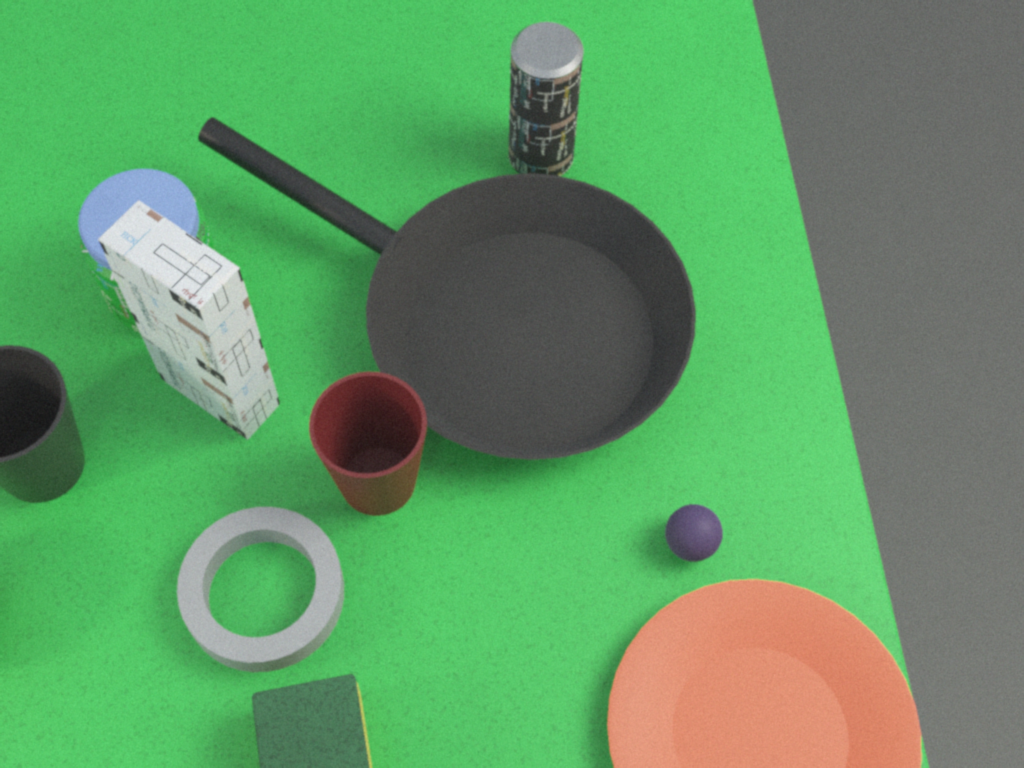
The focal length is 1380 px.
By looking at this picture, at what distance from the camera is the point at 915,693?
1.65 m

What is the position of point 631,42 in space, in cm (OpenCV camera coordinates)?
(10.2, -29.1, 117.9)

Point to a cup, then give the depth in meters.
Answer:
(370, 439), 0.987 meters

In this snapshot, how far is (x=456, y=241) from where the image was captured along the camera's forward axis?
1.07 metres

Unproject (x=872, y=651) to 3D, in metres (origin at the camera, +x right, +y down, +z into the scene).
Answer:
(0.240, 0.178, 0.921)

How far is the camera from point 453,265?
106.9 cm

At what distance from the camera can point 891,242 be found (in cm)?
194.8

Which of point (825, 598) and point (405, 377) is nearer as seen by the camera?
point (825, 598)

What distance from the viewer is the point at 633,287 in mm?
1062

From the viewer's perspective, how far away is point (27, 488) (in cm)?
94.3

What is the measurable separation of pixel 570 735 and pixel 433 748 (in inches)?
3.55

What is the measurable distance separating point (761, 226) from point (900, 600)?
78.0 centimetres

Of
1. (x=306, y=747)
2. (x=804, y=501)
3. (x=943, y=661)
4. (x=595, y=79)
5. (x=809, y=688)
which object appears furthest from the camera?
(x=943, y=661)

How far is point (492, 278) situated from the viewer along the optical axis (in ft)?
3.49

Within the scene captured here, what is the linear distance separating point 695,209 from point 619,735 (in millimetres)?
428

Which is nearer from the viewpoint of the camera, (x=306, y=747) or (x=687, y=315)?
(x=306, y=747)

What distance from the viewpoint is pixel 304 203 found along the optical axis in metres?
1.04

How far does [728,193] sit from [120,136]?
49.5 centimetres
